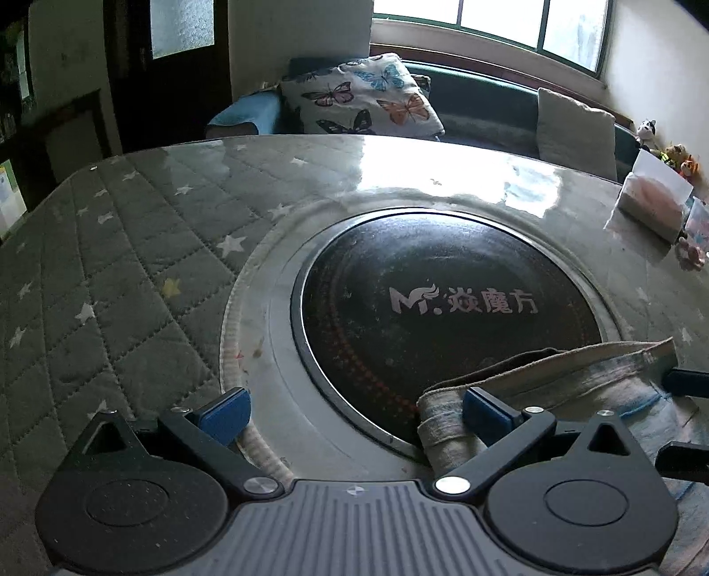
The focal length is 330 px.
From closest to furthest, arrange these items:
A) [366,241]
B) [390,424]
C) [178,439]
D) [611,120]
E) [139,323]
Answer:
[178,439], [390,424], [139,323], [366,241], [611,120]

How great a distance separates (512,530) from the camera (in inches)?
1.64

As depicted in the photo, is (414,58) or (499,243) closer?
(499,243)

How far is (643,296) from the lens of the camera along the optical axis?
245mm

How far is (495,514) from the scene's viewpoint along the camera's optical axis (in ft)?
0.154

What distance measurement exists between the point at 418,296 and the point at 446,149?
0.320 m

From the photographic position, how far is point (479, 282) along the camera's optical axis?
24.1 cm

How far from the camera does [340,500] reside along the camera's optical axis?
0.180 feet

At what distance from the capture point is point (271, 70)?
4.639 ft

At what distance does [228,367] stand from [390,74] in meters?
1.527

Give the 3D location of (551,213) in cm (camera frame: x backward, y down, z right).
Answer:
(-33.3, -11.4, 22.7)

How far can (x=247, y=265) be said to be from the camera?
0.769 ft

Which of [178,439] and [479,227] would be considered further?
[479,227]

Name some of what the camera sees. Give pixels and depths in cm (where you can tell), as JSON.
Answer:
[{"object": "butterfly cushion", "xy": [364, 95], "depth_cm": 119.5}, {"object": "tissue box", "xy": [651, 199]}]

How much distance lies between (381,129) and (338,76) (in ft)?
1.126

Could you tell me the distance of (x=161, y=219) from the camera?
27.6cm

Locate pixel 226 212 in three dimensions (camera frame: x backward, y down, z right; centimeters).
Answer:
(-28.4, -9.1, -12.6)

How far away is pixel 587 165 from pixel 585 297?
1815mm
